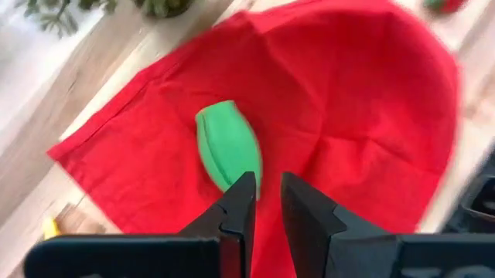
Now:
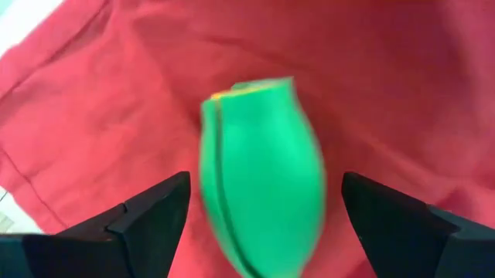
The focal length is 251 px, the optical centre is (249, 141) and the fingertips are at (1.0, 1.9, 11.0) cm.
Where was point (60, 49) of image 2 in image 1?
[121, 108]
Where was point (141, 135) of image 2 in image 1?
[165, 144]
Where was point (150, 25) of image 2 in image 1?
[166, 91]
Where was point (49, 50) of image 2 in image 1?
[115, 110]
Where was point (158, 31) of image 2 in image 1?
[170, 93]
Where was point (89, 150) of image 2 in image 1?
[136, 158]
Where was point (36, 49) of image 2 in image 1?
[109, 110]
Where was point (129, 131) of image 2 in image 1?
[158, 144]
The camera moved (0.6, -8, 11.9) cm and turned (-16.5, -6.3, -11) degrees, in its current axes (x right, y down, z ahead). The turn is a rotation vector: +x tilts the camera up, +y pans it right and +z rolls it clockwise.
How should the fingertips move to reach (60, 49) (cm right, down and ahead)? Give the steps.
Match in image 1: (121, 108)
Lens distortion: small
Without the rotation = (121, 108) rotated by (16.5, 6.3, 11) degrees = (160, 10)
Disparity in x = 160 - 60 = 100 px
Pixels from centre = 160 - 249 = -89 px
Depth = (focal length · move right - pixels from centre · move ahead) / disparity = (251 · 0.6 - (-89) · 11.9) / 100 = (150.6 - (-1059.1)) / 100 = 1209.7 / 100 = 12.1 cm
Right of the camera = (x - centre x) · depth / focal length = (60 - 249) · 12.1 / 251 = -9.1 cm
Down from the camera = (y - centre y) · depth / focal length = (49 - 141) · 12.1 / 251 = -4.4 cm
From the fingertips = (right, down, depth) - fingertips = (-9.1, -4.4, 12.1) - (1.0, 1.9, 11.0) = (-10.1, -6.3, 1.1) cm
Between the fingers? no
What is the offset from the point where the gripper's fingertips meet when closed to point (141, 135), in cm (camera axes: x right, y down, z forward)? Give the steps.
Match in image 1: (165, 144)
Lens distortion: small
Without the rotation = (165, 144) rotated by (16.5, 6.3, 11) degrees = (200, 57)
Disparity in y = 57 - 135 = -78 px
Pixels from centre = 57 - 141 = -84 px
Depth = (focal length · move down - pixels from centre · move ahead) / disparity = (251 · (-8) - (-84) · 11.9) / (-78) = (-2008 - (-999.6)) / (-78) = -1008.4 / (-78) = 12.9 cm
Right of the camera = (x - centre x) · depth / focal length = (141 - 249) · 12.9 / 251 = -5.6 cm
Down from the camera = (y - centre y) · depth / focal length = (135 - 141) · 12.9 / 251 = -0.3 cm
From the fingertips = (right, down, depth) - fingertips = (-5.6, -0.3, 12.9) - (1.0, 1.9, 11.0) = (-6.6, -2.2, 1.9) cm
Between the fingers? no
